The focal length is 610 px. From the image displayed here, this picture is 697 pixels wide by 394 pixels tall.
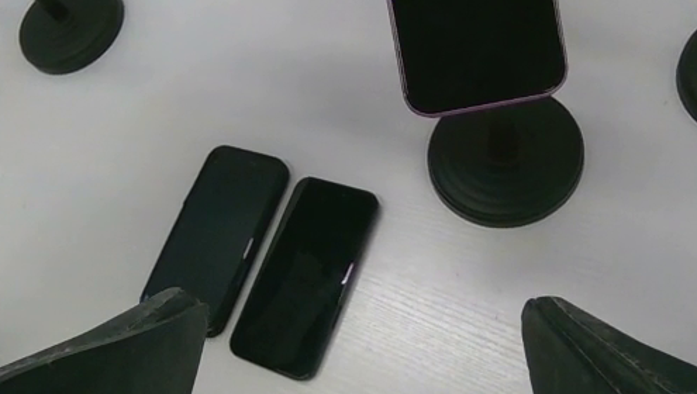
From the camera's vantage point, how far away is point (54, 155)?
57.7 centimetres

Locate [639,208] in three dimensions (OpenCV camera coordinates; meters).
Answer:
(0.201, 0.008, 0.409)

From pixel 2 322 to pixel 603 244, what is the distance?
19.10 inches

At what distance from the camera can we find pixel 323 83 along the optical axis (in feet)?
1.72

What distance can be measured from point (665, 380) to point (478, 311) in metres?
0.33

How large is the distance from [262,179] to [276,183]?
0.01 metres

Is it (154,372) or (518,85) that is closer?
(154,372)

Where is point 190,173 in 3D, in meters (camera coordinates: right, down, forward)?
(-0.133, -0.019, 0.524)

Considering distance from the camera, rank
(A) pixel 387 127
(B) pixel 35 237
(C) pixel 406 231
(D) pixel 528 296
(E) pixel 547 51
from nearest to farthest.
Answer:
(E) pixel 547 51
(D) pixel 528 296
(C) pixel 406 231
(A) pixel 387 127
(B) pixel 35 237

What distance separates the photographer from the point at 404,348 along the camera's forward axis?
0.41 metres

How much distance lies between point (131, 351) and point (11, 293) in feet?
1.62

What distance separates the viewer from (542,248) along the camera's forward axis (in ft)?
1.37

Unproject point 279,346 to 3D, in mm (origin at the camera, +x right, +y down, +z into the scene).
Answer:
(-49, 108, 433)

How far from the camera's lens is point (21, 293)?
0.52 m

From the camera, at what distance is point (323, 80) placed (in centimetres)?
52.7

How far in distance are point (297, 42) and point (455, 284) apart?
26.6 centimetres

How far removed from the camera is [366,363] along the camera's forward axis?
417mm

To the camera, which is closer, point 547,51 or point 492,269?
point 547,51

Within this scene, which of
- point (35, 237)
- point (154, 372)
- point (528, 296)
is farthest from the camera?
point (35, 237)

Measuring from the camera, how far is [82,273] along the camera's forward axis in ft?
1.68

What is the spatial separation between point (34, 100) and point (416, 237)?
1.368ft

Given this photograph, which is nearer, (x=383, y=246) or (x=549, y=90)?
(x=549, y=90)

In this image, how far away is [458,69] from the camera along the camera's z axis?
262 mm
